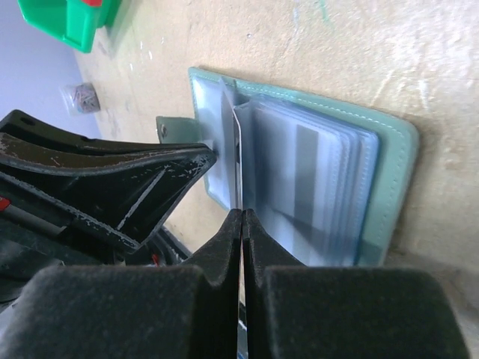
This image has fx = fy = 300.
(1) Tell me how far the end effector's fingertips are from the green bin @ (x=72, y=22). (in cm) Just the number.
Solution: 29.5
